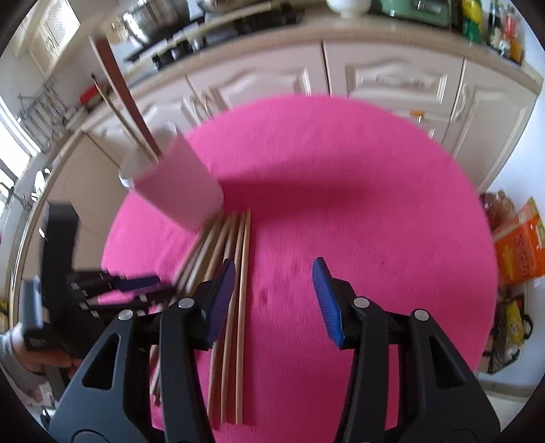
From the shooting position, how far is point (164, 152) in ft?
0.547

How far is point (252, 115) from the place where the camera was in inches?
13.39

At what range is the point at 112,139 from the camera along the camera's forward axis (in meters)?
0.788

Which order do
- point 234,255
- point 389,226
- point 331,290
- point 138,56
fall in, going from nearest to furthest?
point 331,290 → point 389,226 → point 234,255 → point 138,56

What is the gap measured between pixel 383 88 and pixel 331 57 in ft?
0.549

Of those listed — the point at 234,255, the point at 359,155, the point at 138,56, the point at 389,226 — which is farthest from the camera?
the point at 138,56

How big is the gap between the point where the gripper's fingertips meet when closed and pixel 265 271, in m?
0.074

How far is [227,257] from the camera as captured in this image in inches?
8.26

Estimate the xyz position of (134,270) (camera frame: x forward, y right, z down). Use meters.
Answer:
(0.242, -0.199, 0.086)

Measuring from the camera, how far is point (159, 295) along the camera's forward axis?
6.95 inches

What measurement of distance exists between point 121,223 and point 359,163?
0.389 m

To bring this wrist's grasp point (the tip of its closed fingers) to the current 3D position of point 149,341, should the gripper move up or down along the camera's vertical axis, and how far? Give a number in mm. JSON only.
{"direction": "down", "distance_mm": 18}

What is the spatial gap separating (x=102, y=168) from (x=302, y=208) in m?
1.241

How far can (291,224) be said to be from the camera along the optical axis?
0.710 feet

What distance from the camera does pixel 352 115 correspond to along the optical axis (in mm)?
277

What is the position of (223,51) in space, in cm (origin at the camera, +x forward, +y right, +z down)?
(42.4, -13.4, -41.5)

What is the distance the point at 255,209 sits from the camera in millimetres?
238

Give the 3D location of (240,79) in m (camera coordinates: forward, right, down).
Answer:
(0.513, -0.096, -0.373)

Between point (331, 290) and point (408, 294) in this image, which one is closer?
point (331, 290)

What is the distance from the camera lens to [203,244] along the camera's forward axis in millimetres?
227

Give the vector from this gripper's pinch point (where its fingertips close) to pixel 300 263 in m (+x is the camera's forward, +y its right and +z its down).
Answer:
(0.064, 0.024, 0.014)

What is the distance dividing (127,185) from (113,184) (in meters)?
1.178

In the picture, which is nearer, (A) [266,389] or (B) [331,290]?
(B) [331,290]

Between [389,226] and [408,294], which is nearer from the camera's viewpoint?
[408,294]

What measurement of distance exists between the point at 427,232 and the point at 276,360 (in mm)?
189

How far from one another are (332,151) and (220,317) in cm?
23.0

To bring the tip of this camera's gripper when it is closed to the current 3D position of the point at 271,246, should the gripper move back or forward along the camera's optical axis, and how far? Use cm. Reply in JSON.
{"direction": "forward", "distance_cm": 8.1}
